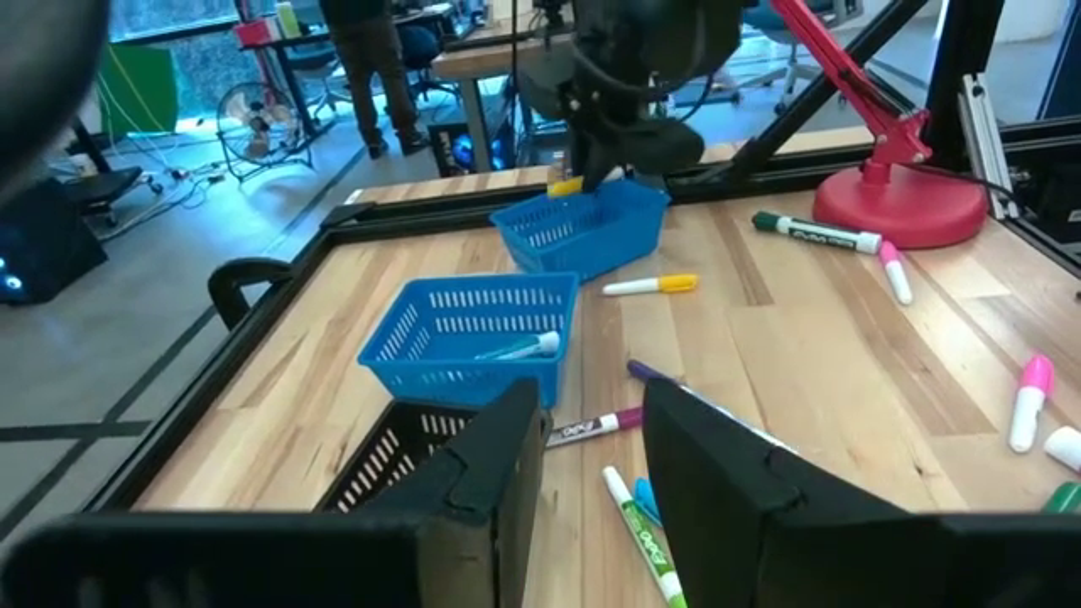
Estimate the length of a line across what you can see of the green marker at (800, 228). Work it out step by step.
True span ≈ 12.2 cm
Endpoints: (752, 219), (881, 245)
Span in pixels = √((881 - 752)² + (245 - 219)²) = 132 px
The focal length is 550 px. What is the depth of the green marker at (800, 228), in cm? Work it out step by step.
Depth = focal length × true span / span in pixels = 550 × 12.2 / 132 = 50.8 cm
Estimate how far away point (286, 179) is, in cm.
390.9
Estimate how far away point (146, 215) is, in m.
3.690
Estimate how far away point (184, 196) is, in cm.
394.0
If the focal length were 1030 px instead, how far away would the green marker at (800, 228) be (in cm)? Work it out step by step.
Depth = focal length × true span / span in pixels = 1030 × 12.2 / 132 = 95.2 cm
